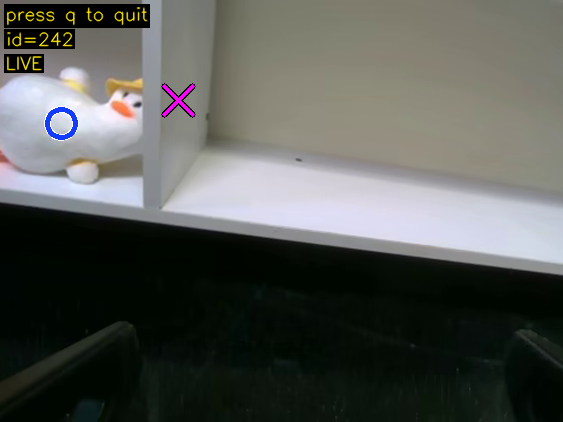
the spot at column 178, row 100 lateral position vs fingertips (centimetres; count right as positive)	-13.2
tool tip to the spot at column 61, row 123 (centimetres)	27.7
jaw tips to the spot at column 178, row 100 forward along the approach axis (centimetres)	23.1
